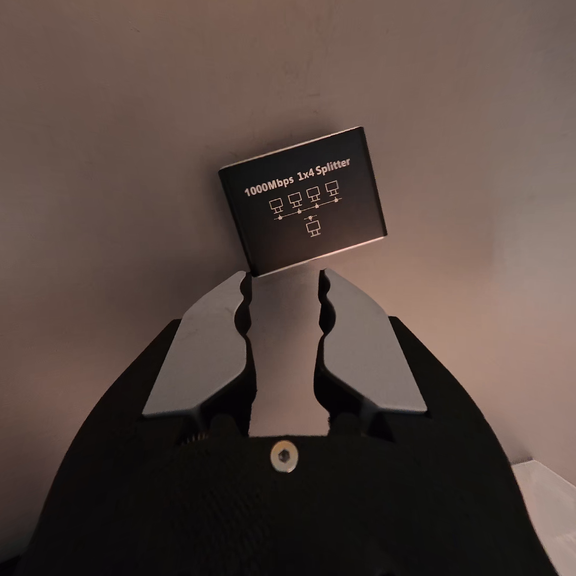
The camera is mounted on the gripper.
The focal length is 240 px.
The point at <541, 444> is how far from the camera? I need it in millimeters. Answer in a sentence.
The distance between the lens and the point at <541, 444> is 203 millimetres.
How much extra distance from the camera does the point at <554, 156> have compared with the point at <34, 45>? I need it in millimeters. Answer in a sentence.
The point at <554, 156> sits deeper in the scene than the point at <34, 45>, by 29 millimetres.
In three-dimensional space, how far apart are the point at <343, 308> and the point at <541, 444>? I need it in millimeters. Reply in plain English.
Straight-line distance, the point at <343, 308> to the point at <541, 444>: 249 millimetres.
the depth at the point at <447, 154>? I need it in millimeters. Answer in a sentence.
In camera coordinates, the point at <447, 154> has a depth of 162 millimetres.
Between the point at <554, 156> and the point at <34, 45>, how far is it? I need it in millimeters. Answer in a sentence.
The segment joining the point at <34, 45> and the point at <554, 156> has a length of 334 millimetres.
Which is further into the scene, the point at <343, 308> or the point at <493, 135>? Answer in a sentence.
Between the point at <343, 308> and the point at <493, 135>, the greater distance from the camera belongs to the point at <493, 135>.
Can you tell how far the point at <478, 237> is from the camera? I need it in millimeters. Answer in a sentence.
The point at <478, 237> has a depth from the camera of 173 millimetres.
